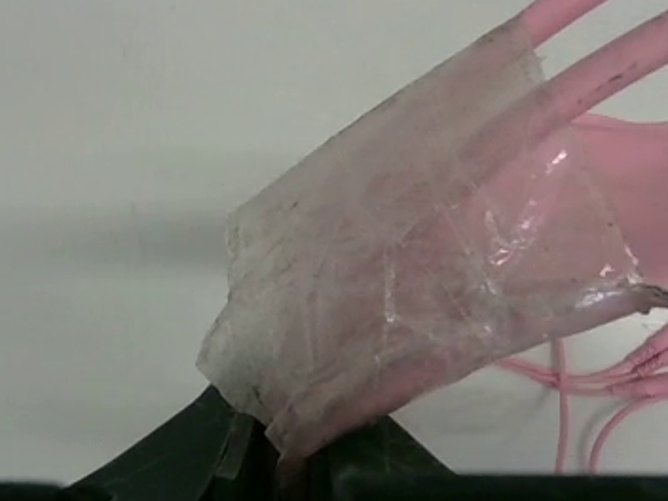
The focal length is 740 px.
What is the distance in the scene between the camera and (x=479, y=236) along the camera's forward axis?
9.6 cm

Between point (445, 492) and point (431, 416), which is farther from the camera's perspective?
point (431, 416)

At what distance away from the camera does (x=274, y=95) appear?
1.409 feet

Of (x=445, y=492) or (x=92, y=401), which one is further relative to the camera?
(x=92, y=401)

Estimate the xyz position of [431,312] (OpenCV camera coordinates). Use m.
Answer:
(0.012, 0.008, 0.095)

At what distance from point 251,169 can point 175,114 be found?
0.183 ft

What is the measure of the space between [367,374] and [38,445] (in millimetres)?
398

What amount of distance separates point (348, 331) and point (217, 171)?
0.346m

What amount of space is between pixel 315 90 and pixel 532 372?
0.658ft

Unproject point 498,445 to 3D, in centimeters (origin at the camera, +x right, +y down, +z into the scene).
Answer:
(9.0, 10.8, 41.1)

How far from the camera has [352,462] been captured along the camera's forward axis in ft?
0.274

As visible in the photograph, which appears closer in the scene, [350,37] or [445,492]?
[445,492]

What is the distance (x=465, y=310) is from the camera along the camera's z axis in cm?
9.4

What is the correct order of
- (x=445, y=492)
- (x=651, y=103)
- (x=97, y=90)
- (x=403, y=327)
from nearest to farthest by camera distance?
1. (x=445, y=492)
2. (x=403, y=327)
3. (x=651, y=103)
4. (x=97, y=90)

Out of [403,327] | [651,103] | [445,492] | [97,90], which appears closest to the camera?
[445,492]

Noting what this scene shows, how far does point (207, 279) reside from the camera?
0.429 m

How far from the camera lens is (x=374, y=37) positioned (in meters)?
0.426

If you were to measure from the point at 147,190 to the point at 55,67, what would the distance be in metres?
0.094

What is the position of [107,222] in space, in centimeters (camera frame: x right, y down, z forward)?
(-13.5, -1.7, 43.5)

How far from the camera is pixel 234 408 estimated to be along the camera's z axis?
0.341ft

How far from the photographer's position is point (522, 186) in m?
0.098

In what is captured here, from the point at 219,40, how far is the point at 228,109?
0.133 ft

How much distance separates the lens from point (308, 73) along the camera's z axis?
428 mm
